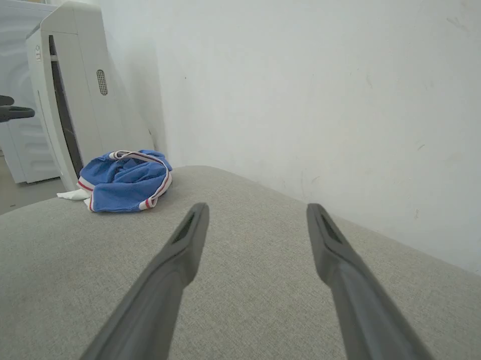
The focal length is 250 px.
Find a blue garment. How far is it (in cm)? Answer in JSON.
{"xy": [126, 176], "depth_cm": 39.9}
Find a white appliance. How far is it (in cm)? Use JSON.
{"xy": [74, 89], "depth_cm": 80.3}
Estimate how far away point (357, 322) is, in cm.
6.0
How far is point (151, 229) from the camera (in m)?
0.34
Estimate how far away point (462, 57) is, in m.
0.36
